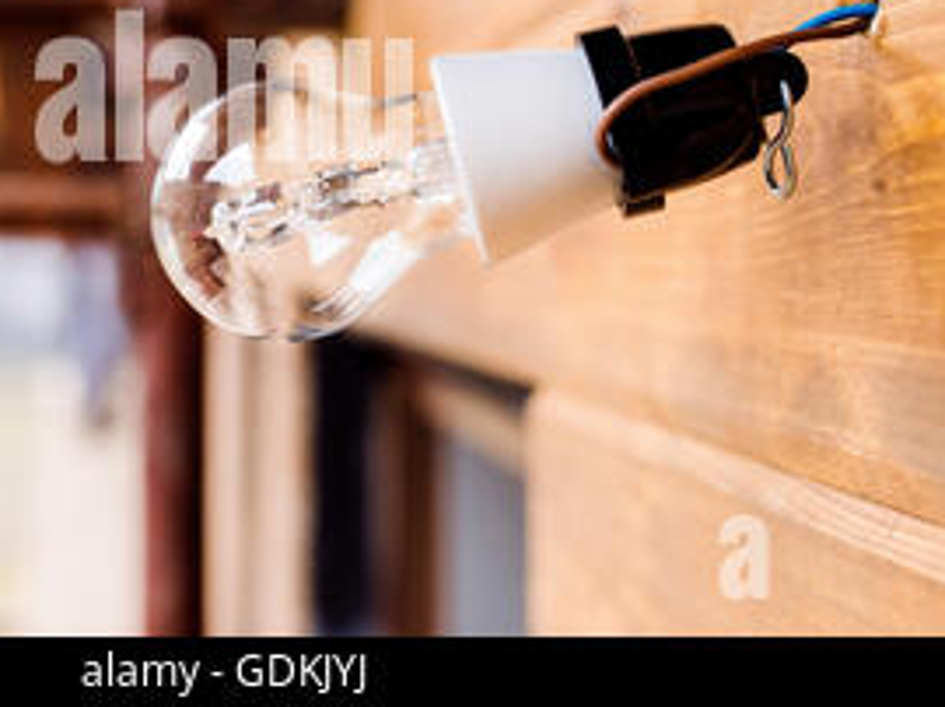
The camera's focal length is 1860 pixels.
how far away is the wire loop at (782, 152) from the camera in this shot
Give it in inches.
around 17.5 in

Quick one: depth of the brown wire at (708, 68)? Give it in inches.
around 15.9 in

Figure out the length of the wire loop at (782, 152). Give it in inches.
around 1.2 in

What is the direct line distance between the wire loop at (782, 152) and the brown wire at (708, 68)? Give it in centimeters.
around 5.2 cm

